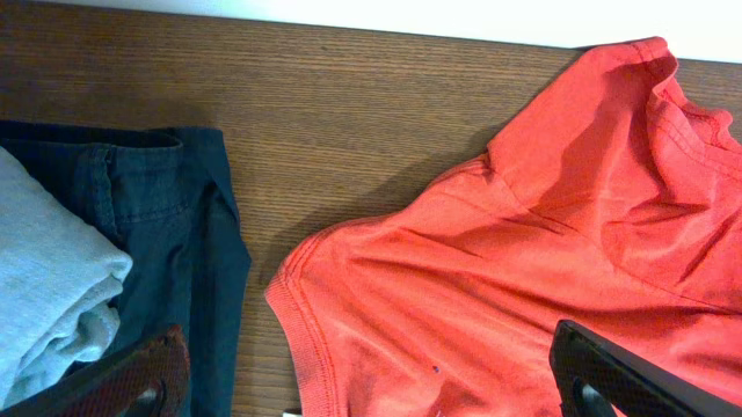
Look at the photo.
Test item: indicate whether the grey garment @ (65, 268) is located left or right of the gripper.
The answer is left.
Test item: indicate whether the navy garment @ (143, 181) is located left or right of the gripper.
The answer is left.
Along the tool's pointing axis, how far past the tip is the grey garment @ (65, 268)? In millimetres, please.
Roughly 58mm ahead of the tips.
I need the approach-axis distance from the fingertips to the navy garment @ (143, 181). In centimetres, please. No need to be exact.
It's 10cm.
